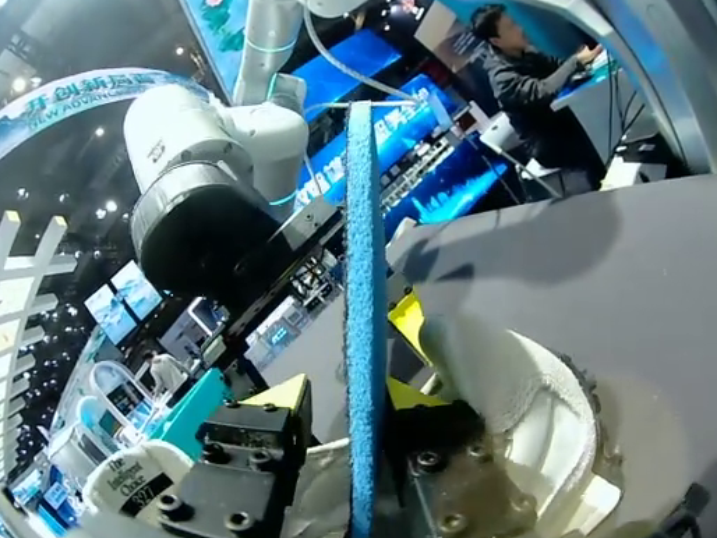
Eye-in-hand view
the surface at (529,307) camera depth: 23.1 cm
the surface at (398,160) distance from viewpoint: 236.0 cm
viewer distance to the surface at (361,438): 6.4 cm
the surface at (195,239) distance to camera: 12.9 cm
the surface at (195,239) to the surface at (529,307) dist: 25.8 cm
